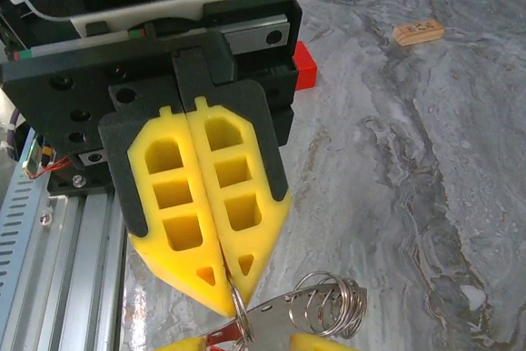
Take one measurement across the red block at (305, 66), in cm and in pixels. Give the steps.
Physical size: about 5.8 cm
Opposite edges: (304, 44), (307, 88)
Size in the image = sqrt((307 - 304)^2 + (88 - 44)^2) = 44 px
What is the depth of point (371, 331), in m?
0.279
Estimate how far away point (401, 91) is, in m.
0.437
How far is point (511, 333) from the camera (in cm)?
27.2
